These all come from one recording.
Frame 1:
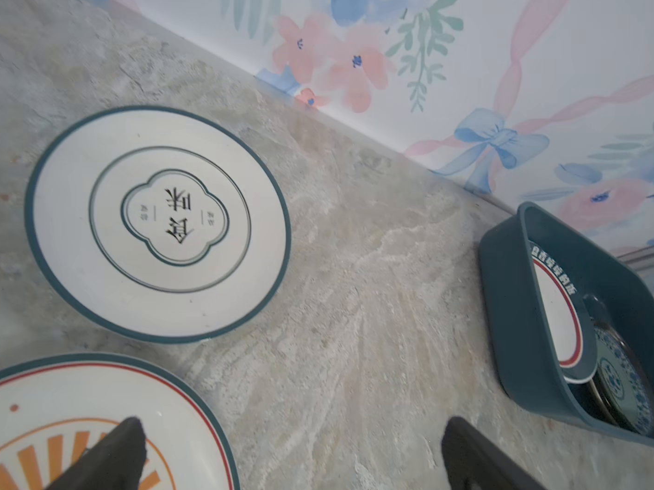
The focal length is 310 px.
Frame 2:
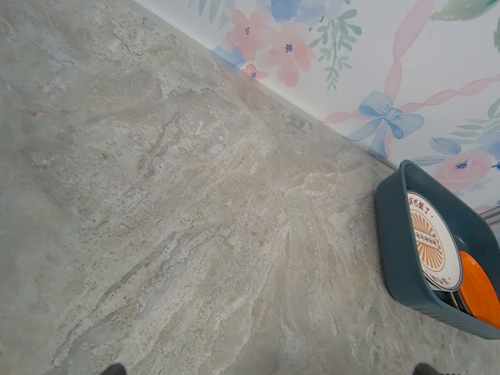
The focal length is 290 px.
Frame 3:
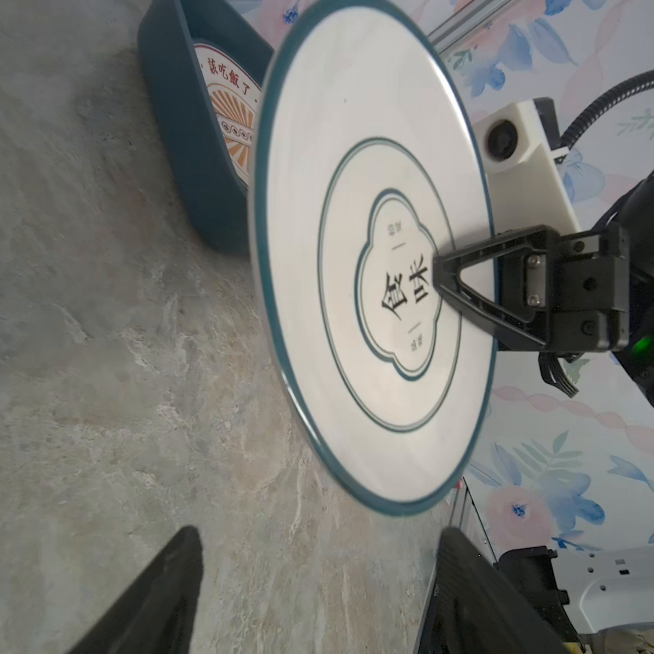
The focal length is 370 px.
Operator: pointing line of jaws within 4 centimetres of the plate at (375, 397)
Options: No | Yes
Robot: Yes
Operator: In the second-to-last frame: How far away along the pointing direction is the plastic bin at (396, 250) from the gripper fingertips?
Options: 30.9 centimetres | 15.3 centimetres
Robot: 30.9 centimetres
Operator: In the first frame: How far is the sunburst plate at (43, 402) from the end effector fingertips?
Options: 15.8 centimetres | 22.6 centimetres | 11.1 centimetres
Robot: 15.8 centimetres
